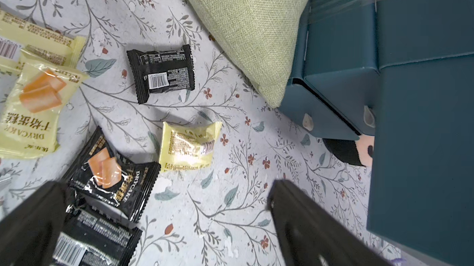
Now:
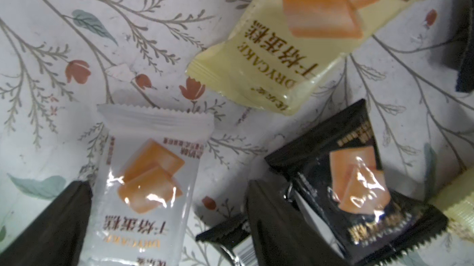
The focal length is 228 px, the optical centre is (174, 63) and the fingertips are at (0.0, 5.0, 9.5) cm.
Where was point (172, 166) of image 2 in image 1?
out of view
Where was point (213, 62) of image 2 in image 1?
out of view
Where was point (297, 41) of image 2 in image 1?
[35, 115]
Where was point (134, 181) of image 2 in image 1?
out of view
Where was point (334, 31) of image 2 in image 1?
[50, 105]
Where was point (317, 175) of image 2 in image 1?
[86, 176]
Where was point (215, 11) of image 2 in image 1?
out of view
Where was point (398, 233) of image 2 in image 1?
[140, 183]
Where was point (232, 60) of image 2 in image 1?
[7, 137]
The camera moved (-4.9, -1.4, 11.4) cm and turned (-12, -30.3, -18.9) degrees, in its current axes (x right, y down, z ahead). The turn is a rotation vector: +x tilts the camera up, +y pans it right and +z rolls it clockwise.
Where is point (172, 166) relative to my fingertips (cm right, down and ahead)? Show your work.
Same point in image 1: out of view, so can't triangulate
Estimated depth ≈ 10.1 cm
Right of the camera ≈ -0.1 cm
Down from the camera ≈ 4.3 cm
From the fingertips = (right, down, depth) - fingertips = (-0.1, 4.3, 10.1) - (0.0, 5.0, 9.5) = (-0.1, -0.7, 0.6) cm
Would closing now pinch that exact spot? maybe
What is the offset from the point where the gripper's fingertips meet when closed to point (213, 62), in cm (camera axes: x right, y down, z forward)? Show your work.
Same point in image 1: out of view, so can't triangulate
Estimated depth ≈ 9.9 cm
Right of the camera = (x - centre x) × depth / focal length = (213 - 174) × 9.9 / 228 = 1.7 cm
Down from the camera = (y - centre y) × depth / focal length = (62 - 63) × 9.9 / 228 = 0.0 cm
From the fingertips = (right, down, depth) - fingertips = (1.7, 0.0, 9.9) - (0.0, 5.0, 9.5) = (1.7, -5.0, 0.4) cm
Would closing now pinch that exact spot? no
